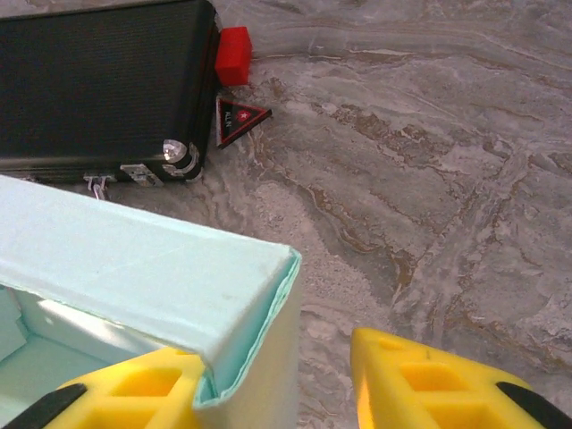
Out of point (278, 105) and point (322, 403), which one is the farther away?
point (278, 105)
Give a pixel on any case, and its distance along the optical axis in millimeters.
(98, 79), 353 mm
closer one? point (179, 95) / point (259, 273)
point (259, 273)
